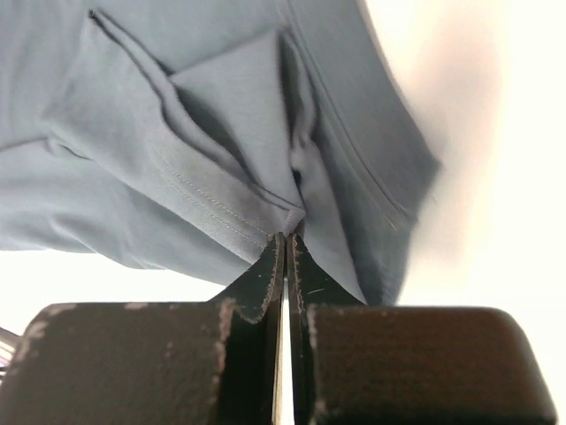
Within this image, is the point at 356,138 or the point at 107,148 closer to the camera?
the point at 356,138

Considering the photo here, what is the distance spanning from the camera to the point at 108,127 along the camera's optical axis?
22.8 cm

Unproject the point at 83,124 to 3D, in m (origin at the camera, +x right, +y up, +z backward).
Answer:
(-0.155, 0.061, -0.235)

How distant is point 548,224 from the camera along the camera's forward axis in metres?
0.135

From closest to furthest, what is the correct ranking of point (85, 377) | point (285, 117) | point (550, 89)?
point (85, 377), point (550, 89), point (285, 117)

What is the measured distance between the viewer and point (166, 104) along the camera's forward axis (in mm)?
208

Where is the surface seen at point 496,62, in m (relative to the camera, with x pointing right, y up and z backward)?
(0.079, 0.057, -0.130)

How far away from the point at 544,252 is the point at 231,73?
176 mm

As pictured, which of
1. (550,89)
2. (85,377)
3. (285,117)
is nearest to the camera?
(85,377)

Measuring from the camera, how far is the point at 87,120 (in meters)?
0.234

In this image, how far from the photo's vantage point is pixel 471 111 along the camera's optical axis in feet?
0.455

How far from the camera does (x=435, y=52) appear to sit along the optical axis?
0.460 ft

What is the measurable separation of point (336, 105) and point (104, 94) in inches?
6.74

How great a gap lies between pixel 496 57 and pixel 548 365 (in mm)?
138

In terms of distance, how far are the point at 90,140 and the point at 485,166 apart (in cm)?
24.7

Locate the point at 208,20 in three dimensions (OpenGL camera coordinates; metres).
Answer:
(-0.050, 0.107, -0.186)

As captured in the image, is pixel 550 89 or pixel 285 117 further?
pixel 285 117

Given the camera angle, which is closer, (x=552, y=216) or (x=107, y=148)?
(x=552, y=216)

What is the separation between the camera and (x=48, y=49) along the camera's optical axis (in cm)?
23.9

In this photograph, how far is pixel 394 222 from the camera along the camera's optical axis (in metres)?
0.164

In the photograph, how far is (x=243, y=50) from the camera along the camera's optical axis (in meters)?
0.178

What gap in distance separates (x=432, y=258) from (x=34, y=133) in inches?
12.04

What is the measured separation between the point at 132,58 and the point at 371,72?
0.532 ft
